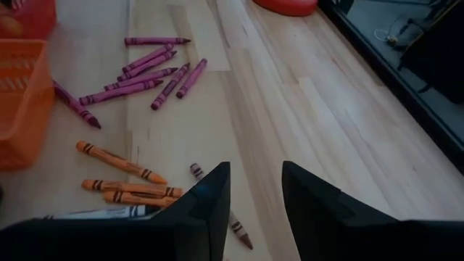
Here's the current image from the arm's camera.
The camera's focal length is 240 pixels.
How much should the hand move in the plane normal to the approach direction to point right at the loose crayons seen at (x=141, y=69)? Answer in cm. left 12.8 and up 2.4
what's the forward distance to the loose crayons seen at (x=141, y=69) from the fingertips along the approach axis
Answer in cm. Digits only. 20.5
